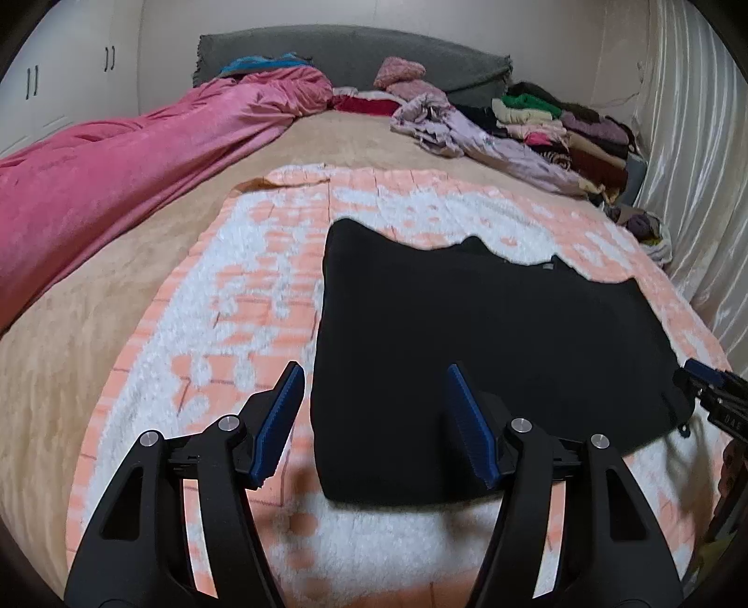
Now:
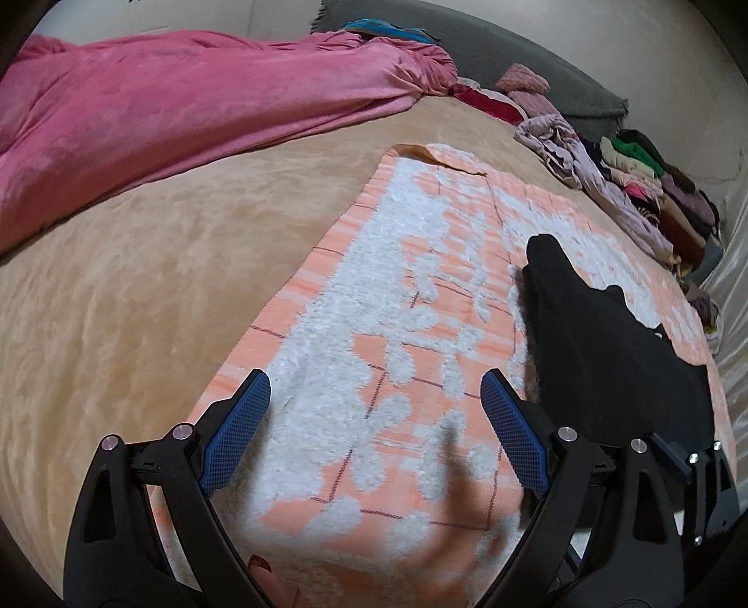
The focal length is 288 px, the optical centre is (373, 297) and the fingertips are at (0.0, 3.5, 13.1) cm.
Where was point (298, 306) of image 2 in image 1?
[138, 347]
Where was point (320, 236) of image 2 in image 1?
[156, 291]
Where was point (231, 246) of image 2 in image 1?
[104, 317]
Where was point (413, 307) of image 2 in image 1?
[215, 325]
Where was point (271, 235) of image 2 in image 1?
[127, 301]
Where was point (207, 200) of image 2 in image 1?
[91, 286]
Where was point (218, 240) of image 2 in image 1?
[97, 315]
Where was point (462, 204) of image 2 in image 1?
[290, 218]
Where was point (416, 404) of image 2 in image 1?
[213, 400]
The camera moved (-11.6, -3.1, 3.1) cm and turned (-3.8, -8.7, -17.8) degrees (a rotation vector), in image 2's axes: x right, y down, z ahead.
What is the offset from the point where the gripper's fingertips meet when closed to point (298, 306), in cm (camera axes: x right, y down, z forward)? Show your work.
Match in image 1: (138, 347)
Lens distortion: too large to triangulate
Depth by eye ≈ 16.5 cm
Right of the camera = (x - centre x) · depth / focal length = (298 - 373) · 16.5 / 288 = -4.3 cm
Down from the camera = (y - centre y) · depth / focal length = (306 - 297) · 16.5 / 288 = 0.5 cm
Offset = (right, down, depth) - fingertips = (-4.3, 0.5, 16.5) - (0.0, 3.5, 13.1) = (-4.3, -3.0, 3.4) cm
Between the fingers? no
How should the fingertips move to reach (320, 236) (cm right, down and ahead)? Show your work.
Match in image 1: (156, 291)
Lens distortion: too large to triangulate
Depth by eye ≈ 21.0 cm
Right of the camera ≈ -4.0 cm
Down from the camera ≈ -4.6 cm
Offset = (right, down, depth) - fingertips = (-4.0, -4.6, 21.0) - (0.0, 3.5, 13.1) = (-4.0, -8.1, 7.9) cm
Between the fingers? no
